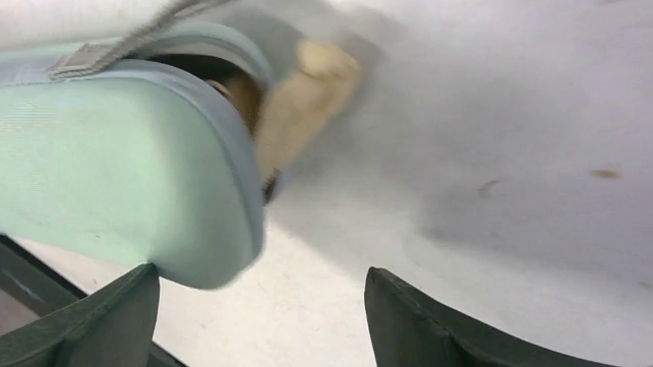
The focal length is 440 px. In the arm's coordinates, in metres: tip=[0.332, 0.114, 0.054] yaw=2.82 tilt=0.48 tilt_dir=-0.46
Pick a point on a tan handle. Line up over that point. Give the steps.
Tan handle: at (310, 88)
Going straight down, the gripper lands at: (309, 200)
Offset right in the image ≈ 0.005 m
Offset up in the image ≈ 0.061 m
Image right, in the arm's axes = (cos(yaw), sin(yaw)) = (cos(2.82), sin(2.82)) = (-0.949, 0.316)
Image up, in the arm's axes = (-sin(yaw), cos(yaw)) = (-0.316, -0.949)
Move = offset right × image right + offset up × image up = 0.005 × (-0.949, 0.316) + 0.061 × (-0.316, -0.949) = (-0.024, -0.056) m
New position = tip + move = (0.332, 0.114) + (-0.024, -0.056) = (0.308, 0.058) m
Length of the move = √((-0.024)² + (-0.056)²) = 0.061 m
Lined up already (within 0.02 m)? 0.061 ≥ 0.02, so no
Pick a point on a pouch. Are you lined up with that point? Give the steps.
Pouch: at (66, 149)
Going straight down, the gripper lands at: (309, 200)
Offset right in the image ≈ -0.057 m
Offset up in the image ≈ 0.042 m
Image right, in the arm's axes = (cos(yaw), sin(yaw)) = (cos(2.82), sin(2.82)) = (-0.949, 0.316)
Image up, in the arm's axes = (-sin(yaw), cos(yaw)) = (-0.316, -0.949)
Move = offset right × image right + offset up × image up = -0.057 × (-0.949, 0.316) + 0.042 × (-0.316, -0.949) = (0.041, -0.058) m
New position = tip + move = (0.332, 0.114) + (0.041, -0.058) = (0.373, 0.056) m
Length of the move = √(0.041² + (-0.058)²) = 0.071 m
Lined up (within 0.02 m)? 0.071 ≥ 0.02, so no
